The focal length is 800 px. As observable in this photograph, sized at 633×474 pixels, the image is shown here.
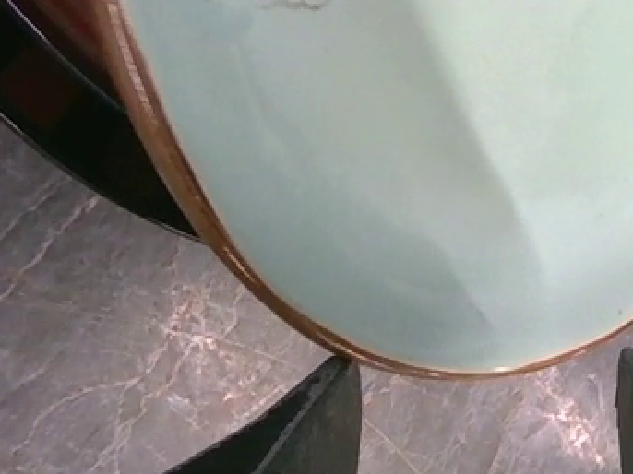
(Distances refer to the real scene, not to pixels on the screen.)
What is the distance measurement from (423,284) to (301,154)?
0.124 feet

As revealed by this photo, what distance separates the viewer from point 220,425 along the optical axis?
0.212 metres

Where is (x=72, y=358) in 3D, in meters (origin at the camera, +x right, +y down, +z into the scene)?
(-0.052, 0.027, 0.193)

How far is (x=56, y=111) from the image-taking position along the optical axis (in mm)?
158

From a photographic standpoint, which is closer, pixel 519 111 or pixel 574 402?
pixel 519 111

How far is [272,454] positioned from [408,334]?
55 millimetres

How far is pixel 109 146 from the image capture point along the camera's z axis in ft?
0.534

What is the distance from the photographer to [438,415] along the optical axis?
0.247 metres

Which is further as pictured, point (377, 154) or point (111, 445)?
point (111, 445)

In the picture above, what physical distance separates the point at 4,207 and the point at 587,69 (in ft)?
0.408

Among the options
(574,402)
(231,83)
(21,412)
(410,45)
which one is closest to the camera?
(231,83)

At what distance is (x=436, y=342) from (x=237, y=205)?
53 mm

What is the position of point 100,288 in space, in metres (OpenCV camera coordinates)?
(-0.046, 0.012, 0.193)

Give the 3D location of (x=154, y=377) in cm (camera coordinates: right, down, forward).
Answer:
(-3.7, 3.3, 20.2)

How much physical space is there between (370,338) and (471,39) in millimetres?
56

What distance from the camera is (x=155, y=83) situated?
104 mm

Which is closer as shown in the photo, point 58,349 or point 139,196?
point 139,196

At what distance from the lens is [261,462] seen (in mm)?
92

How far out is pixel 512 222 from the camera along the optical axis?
0.526ft

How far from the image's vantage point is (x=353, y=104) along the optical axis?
126 mm

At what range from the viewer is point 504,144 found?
15.4 centimetres

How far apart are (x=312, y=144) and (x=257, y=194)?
1.2 centimetres

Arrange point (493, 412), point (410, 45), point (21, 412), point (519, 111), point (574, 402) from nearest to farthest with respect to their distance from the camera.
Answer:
point (410, 45)
point (519, 111)
point (21, 412)
point (493, 412)
point (574, 402)
